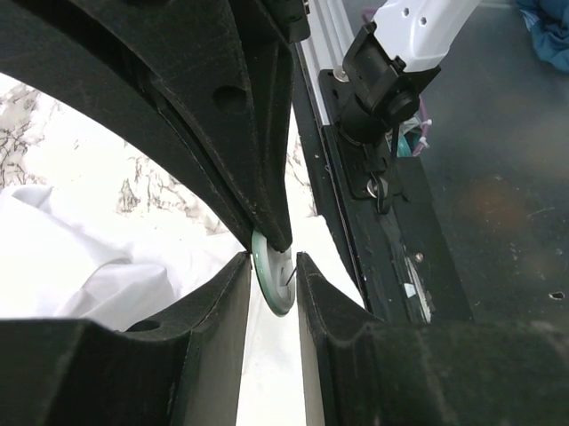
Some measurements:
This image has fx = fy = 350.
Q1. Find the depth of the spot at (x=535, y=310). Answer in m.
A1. Close to 0.428 meters.

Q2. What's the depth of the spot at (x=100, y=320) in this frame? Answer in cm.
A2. Approximately 21.2 centimeters.

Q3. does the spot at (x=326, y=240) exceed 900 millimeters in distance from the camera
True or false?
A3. false

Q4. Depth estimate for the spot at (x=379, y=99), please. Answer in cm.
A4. Approximately 34.5 centimeters.

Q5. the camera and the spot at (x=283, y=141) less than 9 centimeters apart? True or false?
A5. false

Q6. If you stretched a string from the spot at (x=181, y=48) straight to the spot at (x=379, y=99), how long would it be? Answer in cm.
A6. Somewhere around 31.2 centimeters.

